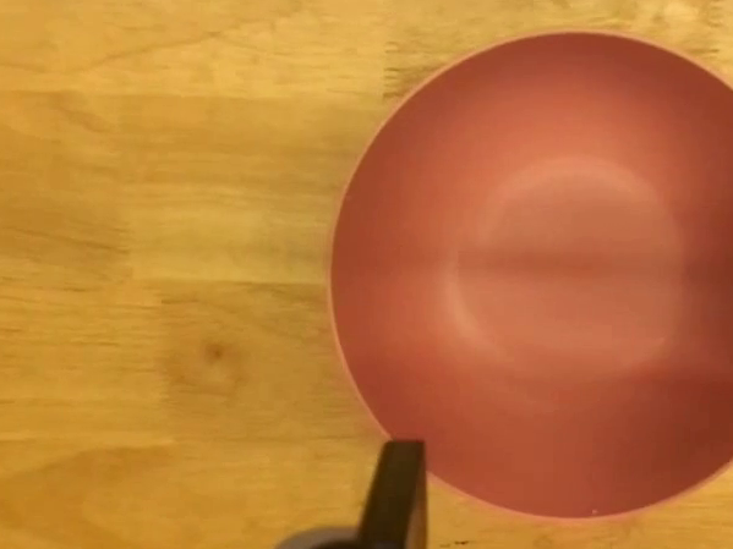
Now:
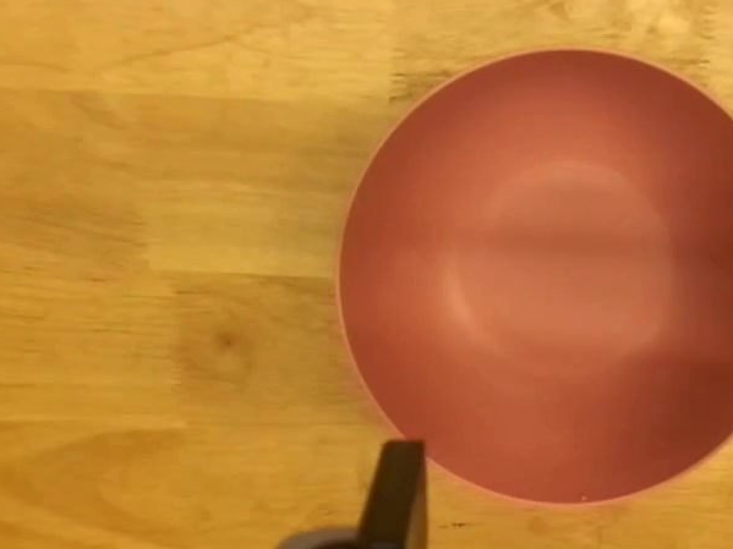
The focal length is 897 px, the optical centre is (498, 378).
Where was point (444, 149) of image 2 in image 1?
[441, 145]
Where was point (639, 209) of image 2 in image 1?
[647, 207]
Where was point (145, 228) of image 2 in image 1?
[128, 234]
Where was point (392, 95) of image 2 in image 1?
[385, 92]
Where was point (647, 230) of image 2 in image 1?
[656, 229]
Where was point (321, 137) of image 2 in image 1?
[311, 136]
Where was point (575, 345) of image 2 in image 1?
[582, 351]
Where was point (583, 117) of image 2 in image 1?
[586, 109]
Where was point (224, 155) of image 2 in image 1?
[210, 157]
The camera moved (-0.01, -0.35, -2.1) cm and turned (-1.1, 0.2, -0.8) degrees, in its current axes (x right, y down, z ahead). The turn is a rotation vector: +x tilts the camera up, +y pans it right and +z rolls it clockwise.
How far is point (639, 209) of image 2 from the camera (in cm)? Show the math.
Same point in image 1: (647, 207)
Lens distortion: small
With the camera's turn undone = (647, 207) rotated by (1.1, -0.2, 0.8) degrees = (647, 191)
Parallax in y = 191 − 209 = -18 px
Pixels from centre = 191 − 378 = -187 px
Depth = (focal length × move down − pixels from centre × move ahead) ÷ parallax = (897 × (-0.35) − (-187) × (-2.1)) ÷ (-18) = (-313.95 − 392.7) ÷ (-18) = -706.65 ÷ (-18) = 39.3 cm
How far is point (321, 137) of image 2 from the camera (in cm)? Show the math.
Same point in image 1: (311, 136)
Lens distortion: small
With the camera's turn undone = (311, 136) rotated by (1.1, -0.2, 0.8) degrees = (310, 115)
Parallax in y = 115 − 137 = -22 px
Pixels from centre = 115 − 378 = -263 px
Depth = (focal length × move down − pixels from centre × move ahead) ÷ parallax = (897 × (-0.35) − (-263) × (-2.1)) ÷ (-22) = (-313.95 − 552.3) ÷ (-22) = -866.25 ÷ (-22) = 39.4 cm
